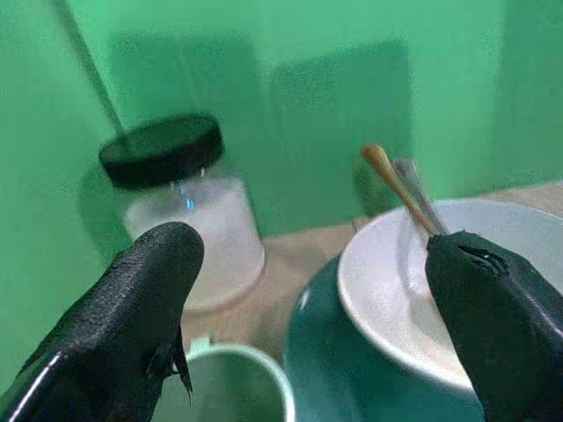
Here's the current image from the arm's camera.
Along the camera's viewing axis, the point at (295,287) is 34 centimeters out.
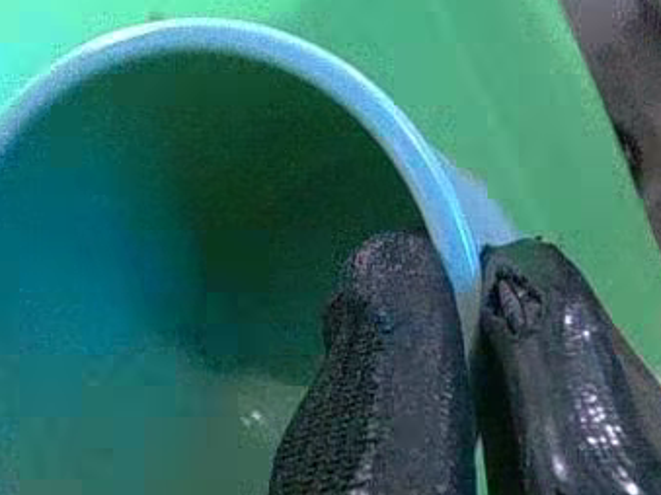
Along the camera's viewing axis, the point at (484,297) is 8 centimeters out.
